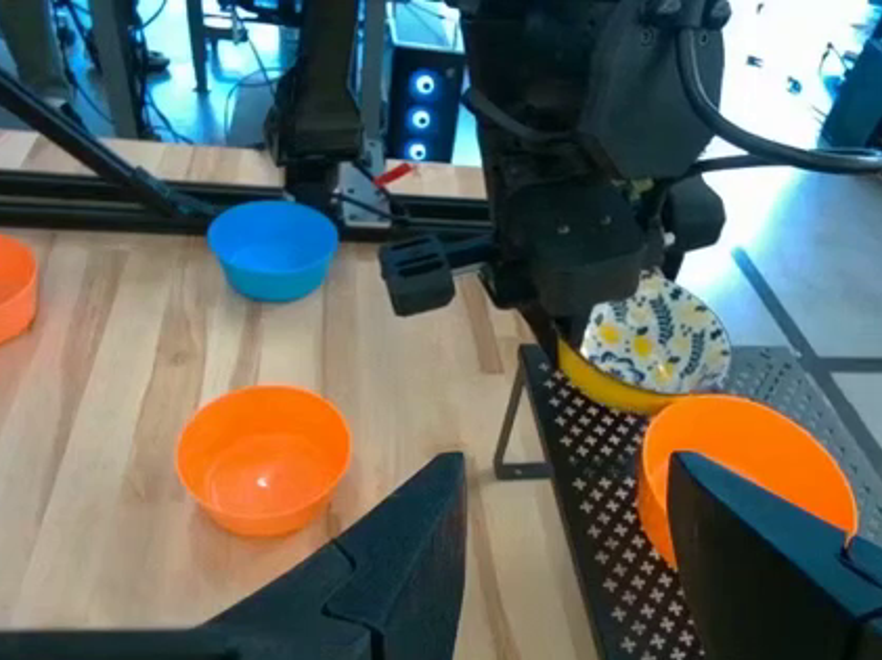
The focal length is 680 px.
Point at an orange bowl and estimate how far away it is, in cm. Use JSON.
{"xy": [262, 443], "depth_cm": 52.8}
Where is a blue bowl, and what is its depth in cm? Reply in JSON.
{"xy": [273, 239], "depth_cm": 69.5}
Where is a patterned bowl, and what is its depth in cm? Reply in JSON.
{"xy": [654, 338], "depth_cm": 46.7}
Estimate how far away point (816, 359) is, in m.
2.295
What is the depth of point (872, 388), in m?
2.233
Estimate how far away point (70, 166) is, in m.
0.731
